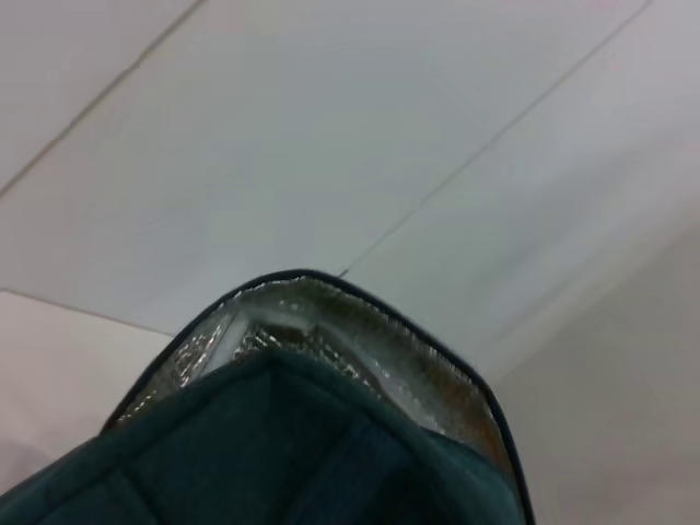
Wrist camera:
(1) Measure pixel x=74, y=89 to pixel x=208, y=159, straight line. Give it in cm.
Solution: 11.2 cm
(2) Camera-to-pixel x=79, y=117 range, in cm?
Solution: 37.0 cm
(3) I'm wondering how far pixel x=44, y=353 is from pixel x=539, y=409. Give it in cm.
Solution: 139.4 cm
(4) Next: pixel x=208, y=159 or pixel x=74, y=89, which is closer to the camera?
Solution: Pixel x=74, y=89
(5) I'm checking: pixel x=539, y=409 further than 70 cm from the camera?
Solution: Yes
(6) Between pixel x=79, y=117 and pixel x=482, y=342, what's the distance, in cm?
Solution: 100.9 cm
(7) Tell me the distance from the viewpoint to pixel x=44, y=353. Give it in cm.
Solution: 43.0 cm
